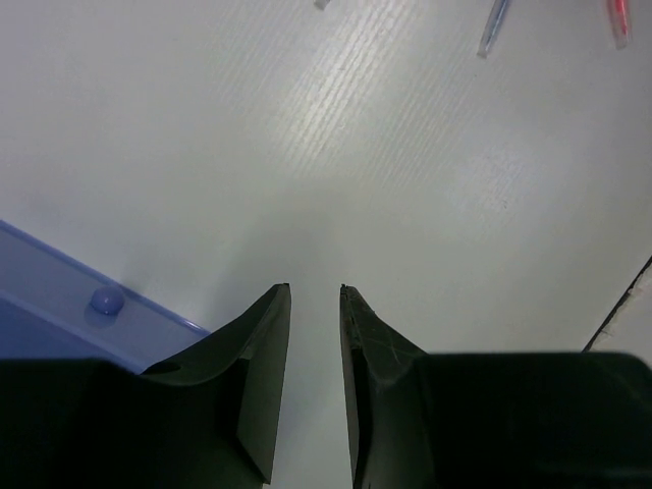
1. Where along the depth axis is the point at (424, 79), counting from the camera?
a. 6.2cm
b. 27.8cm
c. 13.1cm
b
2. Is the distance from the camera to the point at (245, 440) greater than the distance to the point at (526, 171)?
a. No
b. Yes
a
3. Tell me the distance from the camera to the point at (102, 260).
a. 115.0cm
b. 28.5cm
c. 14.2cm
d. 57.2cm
b
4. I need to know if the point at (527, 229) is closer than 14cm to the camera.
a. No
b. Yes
a
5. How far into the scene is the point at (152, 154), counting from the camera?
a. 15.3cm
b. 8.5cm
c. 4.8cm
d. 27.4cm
d
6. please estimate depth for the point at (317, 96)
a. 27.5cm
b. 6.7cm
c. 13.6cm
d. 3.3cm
a
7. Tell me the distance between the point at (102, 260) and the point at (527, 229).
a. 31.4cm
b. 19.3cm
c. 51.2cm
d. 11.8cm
a
